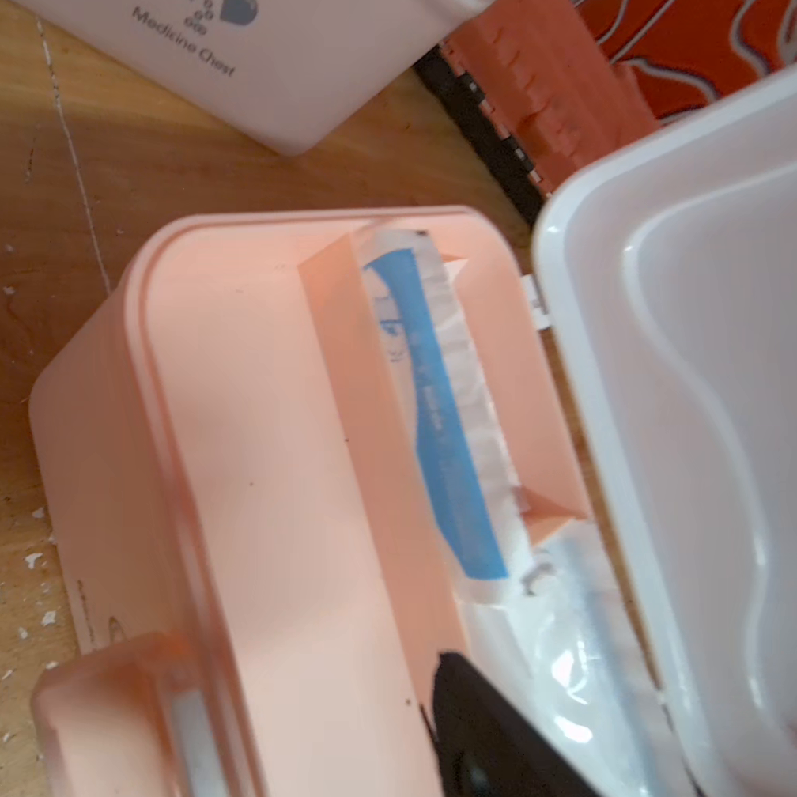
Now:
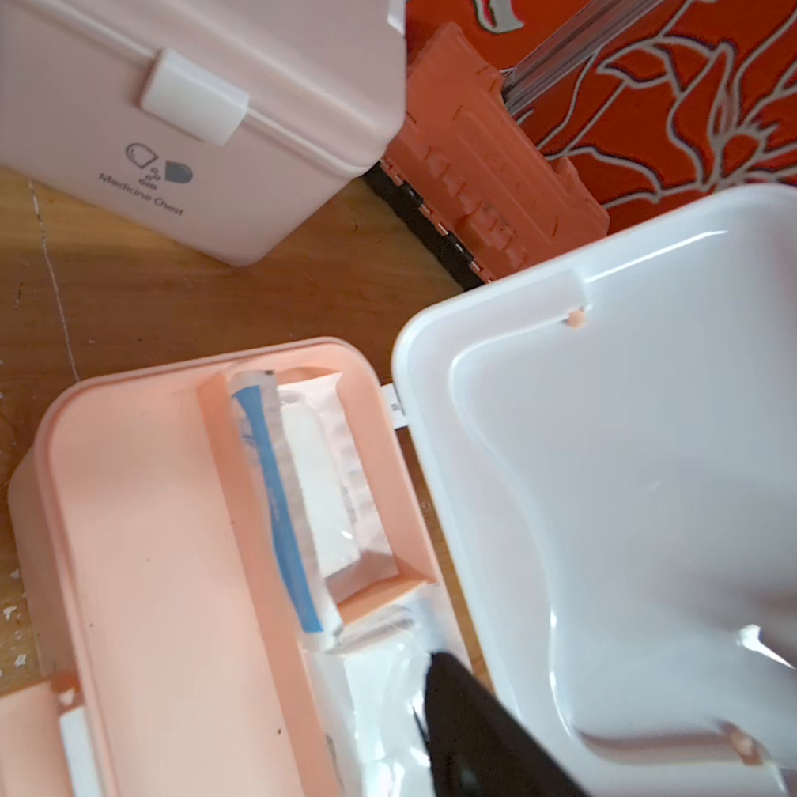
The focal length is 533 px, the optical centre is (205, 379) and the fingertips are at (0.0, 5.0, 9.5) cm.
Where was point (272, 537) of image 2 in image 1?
[420, 455]
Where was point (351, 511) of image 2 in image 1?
[497, 428]
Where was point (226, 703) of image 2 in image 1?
[351, 667]
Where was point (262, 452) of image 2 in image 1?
[415, 339]
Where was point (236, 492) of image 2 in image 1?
[357, 399]
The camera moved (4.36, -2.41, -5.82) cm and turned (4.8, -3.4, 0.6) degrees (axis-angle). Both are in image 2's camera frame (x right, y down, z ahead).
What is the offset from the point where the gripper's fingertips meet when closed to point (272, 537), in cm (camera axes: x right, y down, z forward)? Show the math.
Same point in image 1: (420, 455)
Lens distortion: small
Without the rotation = (420, 455) rotated by (-4.8, 3.4, -0.6) degrees = (463, 501)
Disparity in x = 463 − 272 = 191 px
Pixels from centre = 463 − 205 = 258 px
Depth = (focal length × move right − pixels from centre × move ahead) / disparity = (533 × 4.36 − 258 × (-5.82)) / 191 = (2323.88 − (-1501.56)) / 191 = 3825.44 / 191 = 20.0 cm
Right of the camera ≈ 2.5 cm
Down from the camera ≈ 5.5 cm
Offset = (right, down, depth) − fingertips = (2.5, 5.5, 20.0) − (0.0, 5.0, 9.5) = (2.5, 0.5, 10.5) cm
Between the fingers? no
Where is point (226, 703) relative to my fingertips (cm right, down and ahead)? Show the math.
Same point in image 1: (351, 667)
Lens distortion: small
Without the rotation = (351, 667) rotated by (-4.8, 3.4, -0.6) degrees = (398, 732)
Disparity in x = 398 − 226 = 172 px
Pixels from centre = 398 − 205 = 193 px
Depth = (focal length × move right − pixels from centre × move ahead) / disparity = (533 × 4.36 − 193 × (-5.82)) / 172 = (2323.88 − (-1123.26)) / 172 = 3447.14 / 172 = 20.0 cm
Right of the camera ≈ 0.8 cm
Down from the camera ≈ 11.4 cm
Offset = (right, down, depth) − fingertips = (0.8, 11.4, 20.0) − (0.0, 5.0, 9.5) = (0.8, 6.4, 10.5) cm
Between the fingers? no
